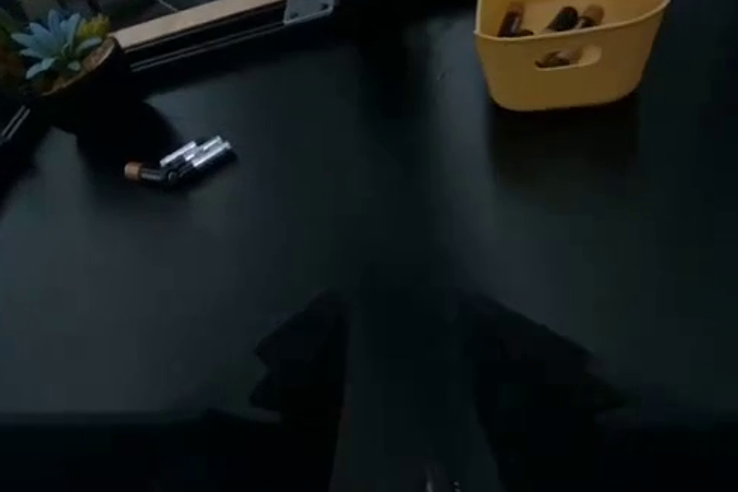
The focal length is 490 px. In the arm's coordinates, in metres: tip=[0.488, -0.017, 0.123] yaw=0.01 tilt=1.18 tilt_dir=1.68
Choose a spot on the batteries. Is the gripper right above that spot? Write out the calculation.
Batteries: at (179, 161)
Where the gripper would land: (458, 486)
Gap right in the picture ≈ -0.169 m
Gap up in the picture ≈ 0.233 m
Picture right, in the arm's axes = (cos(yaw), sin(yaw)) = (cos(0.01), sin(0.01)) = (1.000, 0.010)
Picture up, in the arm's axes = (-sin(yaw), cos(yaw)) = (-0.010, 1.000)
Move = gap right × picture right + gap up × picture up = -0.169 × (1.000, 0.010) + 0.233 × (-0.010, 1.000) = (-0.171, 0.231) m
Goal = tip + move = (0.488, -0.017) + (-0.171, 0.231) = (0.317, 0.214) m
Length of the move = √((-0.171)² + 0.231²) = 0.287 m
Lined up (within 0.02 m)? 0.287 ≥ 0.02, so no
